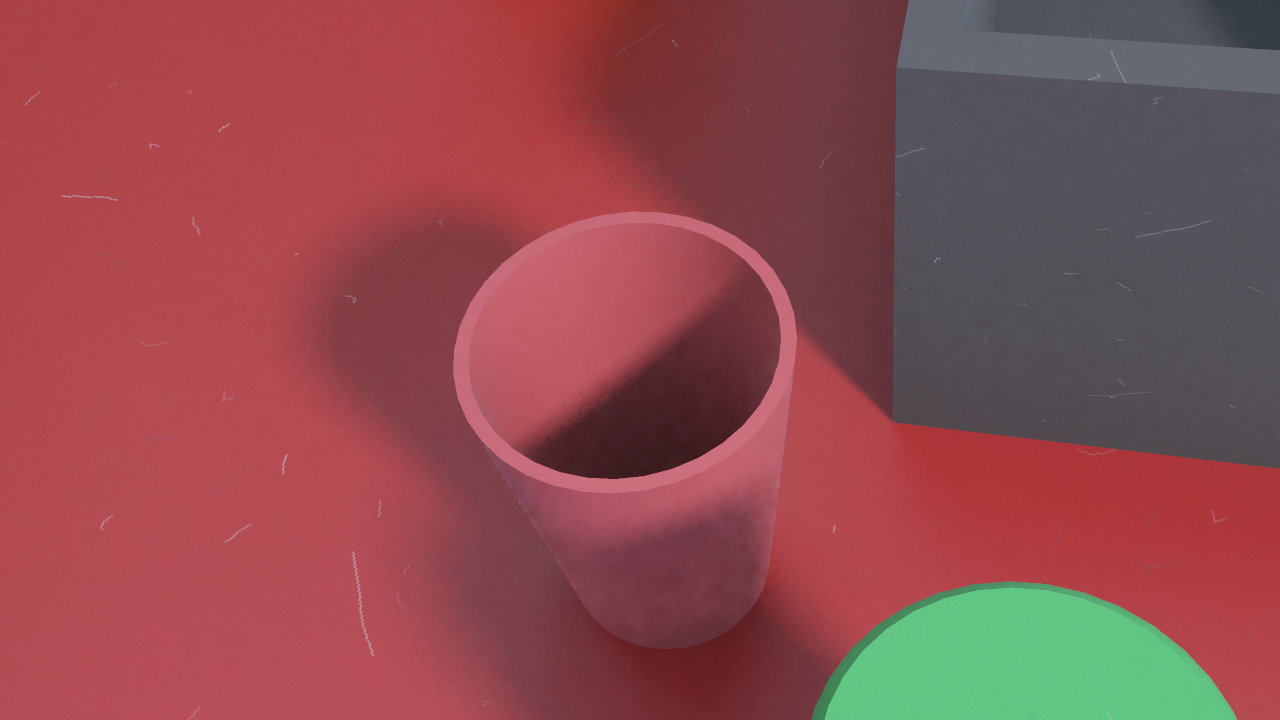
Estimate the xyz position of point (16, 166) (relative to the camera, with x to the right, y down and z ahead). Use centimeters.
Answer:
(-18.8, -5.8, 48.1)

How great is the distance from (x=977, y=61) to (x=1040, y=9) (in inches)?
7.27

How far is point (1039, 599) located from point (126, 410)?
0.28 metres

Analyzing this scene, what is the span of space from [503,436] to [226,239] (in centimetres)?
16.7

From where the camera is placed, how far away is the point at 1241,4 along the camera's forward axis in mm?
454

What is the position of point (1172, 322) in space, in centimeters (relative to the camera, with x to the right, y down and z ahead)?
(11.2, -0.8, 33.6)

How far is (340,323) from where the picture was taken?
43.0cm

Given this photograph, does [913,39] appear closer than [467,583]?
Yes

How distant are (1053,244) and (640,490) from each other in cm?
10.3

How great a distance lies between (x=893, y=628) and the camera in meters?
0.22

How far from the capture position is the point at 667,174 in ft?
1.47

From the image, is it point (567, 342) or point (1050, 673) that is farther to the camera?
point (567, 342)

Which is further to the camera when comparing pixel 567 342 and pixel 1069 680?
pixel 567 342

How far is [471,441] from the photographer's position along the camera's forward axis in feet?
1.32

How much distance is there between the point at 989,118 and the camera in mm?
299

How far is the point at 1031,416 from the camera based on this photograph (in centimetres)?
37.6

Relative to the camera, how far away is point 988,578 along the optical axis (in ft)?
1.19

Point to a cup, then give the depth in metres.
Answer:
(638, 396), 0.363 metres
